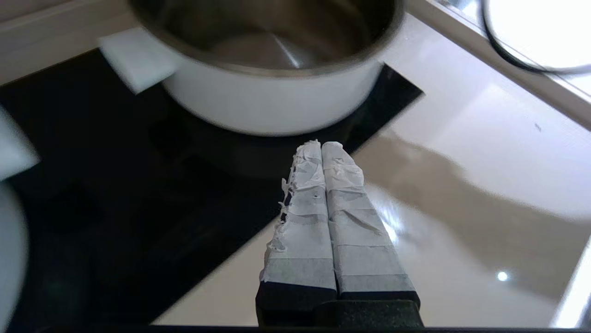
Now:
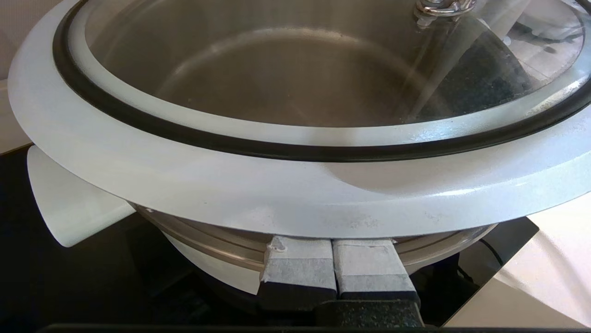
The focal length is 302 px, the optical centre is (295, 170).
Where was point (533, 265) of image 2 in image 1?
[428, 121]
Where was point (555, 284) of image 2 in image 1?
[441, 130]
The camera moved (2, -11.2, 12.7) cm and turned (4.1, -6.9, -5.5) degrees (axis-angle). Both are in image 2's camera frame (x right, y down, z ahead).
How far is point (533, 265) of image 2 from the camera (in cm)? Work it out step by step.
In image 1: (428, 121)
Lens distortion: small
Corrected for the turn = (428, 121) rotated by (-4.1, 6.9, 5.5) degrees = (476, 156)
Disparity in y = 156 − 265 = -109 px
Pixels from centre = 156 − 170 = -14 px
Depth = (focal length × move down − pixels from centre × move ahead) / disparity = (302 × (-11.2) − (-14) × 12.7) / (-109) = (-3382.4 − (-177.8)) / (-109) = -3204.6 / (-109) = 29.4 cm
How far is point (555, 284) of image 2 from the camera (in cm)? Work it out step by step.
In image 1: (441, 130)
Lens distortion: small
Corrected for the turn = (441, 130) rotated by (-4.1, 6.9, 5.5) degrees = (490, 167)
Disparity in y = 167 − 284 = -117 px
Pixels from centre = 167 − 170 = -3 px
Depth = (focal length × move down − pixels from centre × move ahead) / disparity = (302 × (-11.2) − (-3) × 12.7) / (-117) = (-3382.4 − (-38.1)) / (-117) = -3344.3 / (-117) = 28.6 cm
